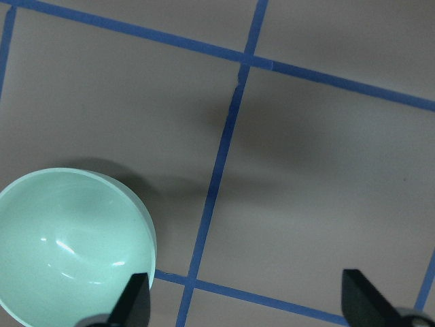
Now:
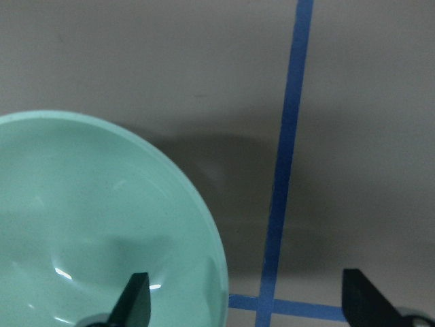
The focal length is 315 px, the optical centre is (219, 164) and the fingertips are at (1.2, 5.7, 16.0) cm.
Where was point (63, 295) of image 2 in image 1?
[66, 260]
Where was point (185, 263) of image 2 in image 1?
[136, 255]
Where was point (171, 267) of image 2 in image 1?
[131, 253]
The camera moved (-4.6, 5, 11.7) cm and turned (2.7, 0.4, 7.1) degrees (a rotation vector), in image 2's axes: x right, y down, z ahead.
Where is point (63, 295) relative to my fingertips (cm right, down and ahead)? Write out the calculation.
In image 1: (66, 260)
Lens distortion: small, but the shift is too small to rely on once the turn is undone
Depth ≈ 19.1 cm
Right of the camera = (x - centre x) * depth / focal length = (63 - 219) * 19.1 / 315 = -9.5 cm
Down from the camera = (y - centre y) * depth / focal length = (295 - 164) * 19.1 / 315 = 7.9 cm
Offset = (right, down, depth) - fingertips = (-9.5, 7.9, 19.1) - (1.2, 5.7, 16.0) = (-10.7, 2.2, 3.1) cm
Would the fingertips close on that exact spot? no
